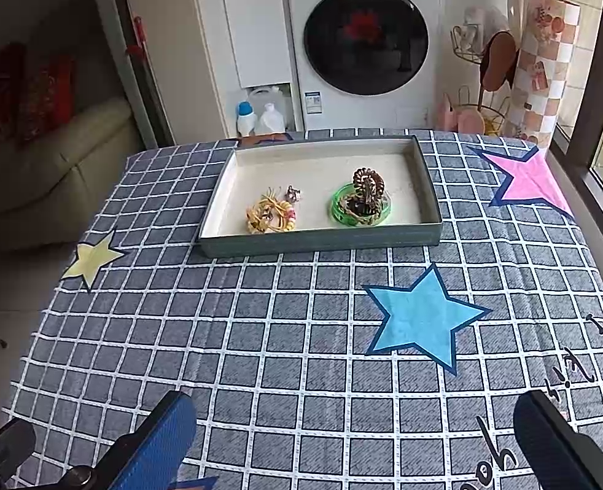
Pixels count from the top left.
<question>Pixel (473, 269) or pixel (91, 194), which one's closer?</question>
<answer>pixel (473, 269)</answer>
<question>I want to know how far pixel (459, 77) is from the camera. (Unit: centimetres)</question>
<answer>141.4 centimeters</answer>
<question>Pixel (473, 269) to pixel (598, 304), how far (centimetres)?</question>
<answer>16.5 centimeters</answer>
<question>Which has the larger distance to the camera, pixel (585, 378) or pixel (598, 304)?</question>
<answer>pixel (598, 304)</answer>
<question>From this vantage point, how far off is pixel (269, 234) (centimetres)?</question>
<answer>43.9 centimeters</answer>
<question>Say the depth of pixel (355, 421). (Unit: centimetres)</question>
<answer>30.4 centimeters</answer>
